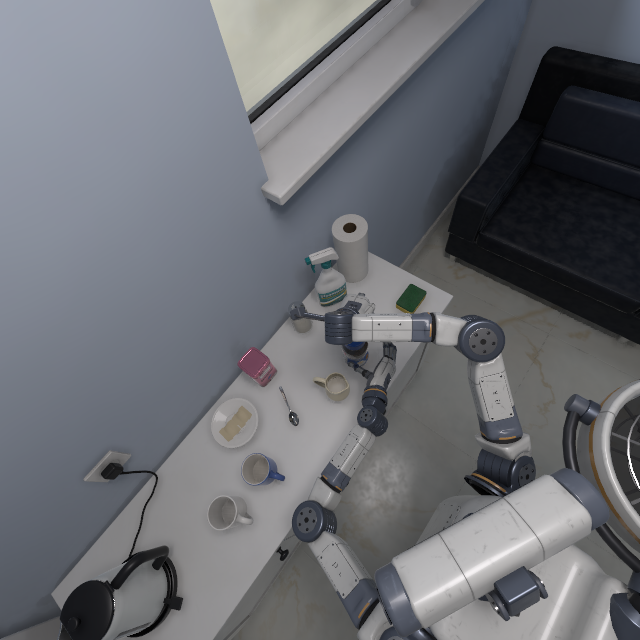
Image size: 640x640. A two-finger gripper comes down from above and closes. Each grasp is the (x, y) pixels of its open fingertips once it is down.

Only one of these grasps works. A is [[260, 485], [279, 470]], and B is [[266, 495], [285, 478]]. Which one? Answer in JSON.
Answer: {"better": "A", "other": "slips"}

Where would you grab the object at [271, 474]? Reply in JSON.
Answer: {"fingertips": [[261, 487], [276, 461]]}

